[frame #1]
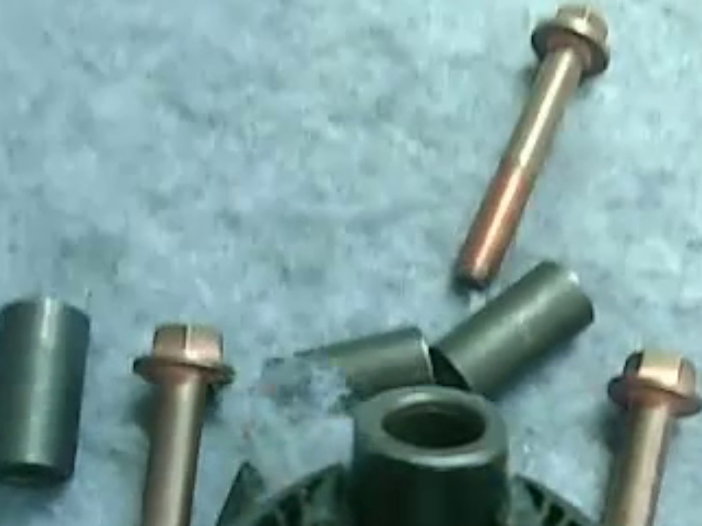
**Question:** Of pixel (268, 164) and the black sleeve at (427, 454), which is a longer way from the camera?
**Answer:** Pixel (268, 164).

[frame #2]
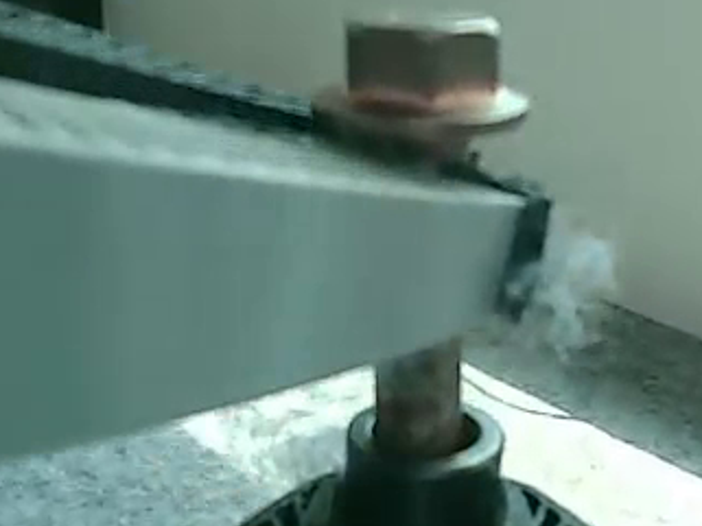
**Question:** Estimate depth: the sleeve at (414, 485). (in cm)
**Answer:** 11.1 cm.

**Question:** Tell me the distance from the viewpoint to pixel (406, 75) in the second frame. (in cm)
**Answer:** 9.8 cm.

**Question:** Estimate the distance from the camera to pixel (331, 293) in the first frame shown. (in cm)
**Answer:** 22.4 cm.

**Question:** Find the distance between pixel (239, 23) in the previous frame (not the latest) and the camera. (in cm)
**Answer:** 25.7 cm.

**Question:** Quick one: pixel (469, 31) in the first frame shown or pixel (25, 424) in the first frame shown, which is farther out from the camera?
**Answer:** Pixel (469, 31) in the first frame shown.

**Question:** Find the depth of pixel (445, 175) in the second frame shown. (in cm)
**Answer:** 9.9 cm.

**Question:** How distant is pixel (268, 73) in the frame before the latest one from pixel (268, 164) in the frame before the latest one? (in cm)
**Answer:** 2.6 cm.

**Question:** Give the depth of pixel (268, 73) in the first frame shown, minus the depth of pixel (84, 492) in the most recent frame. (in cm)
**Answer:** -9.5 cm.

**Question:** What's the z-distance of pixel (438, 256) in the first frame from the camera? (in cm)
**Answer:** 22.8 cm.

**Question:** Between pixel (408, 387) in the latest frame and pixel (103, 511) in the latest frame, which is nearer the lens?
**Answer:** Pixel (408, 387) in the latest frame.

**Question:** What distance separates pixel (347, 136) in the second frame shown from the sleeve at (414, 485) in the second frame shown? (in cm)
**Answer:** 4.0 cm.

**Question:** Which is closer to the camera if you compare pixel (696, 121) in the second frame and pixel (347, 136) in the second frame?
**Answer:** Pixel (347, 136) in the second frame.

